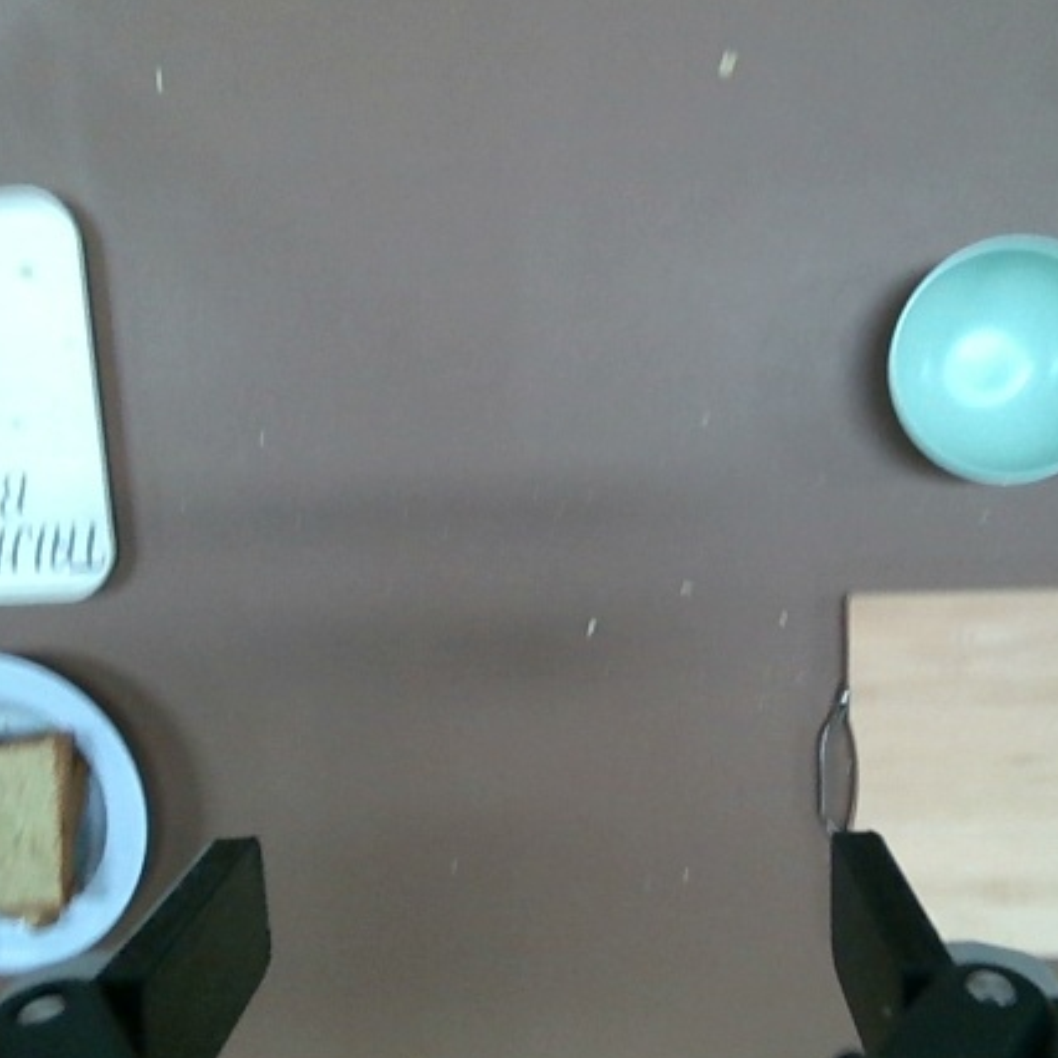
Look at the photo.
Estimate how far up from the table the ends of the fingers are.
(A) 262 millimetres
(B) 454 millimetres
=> B
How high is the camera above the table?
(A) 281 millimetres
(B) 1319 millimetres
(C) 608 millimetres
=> C
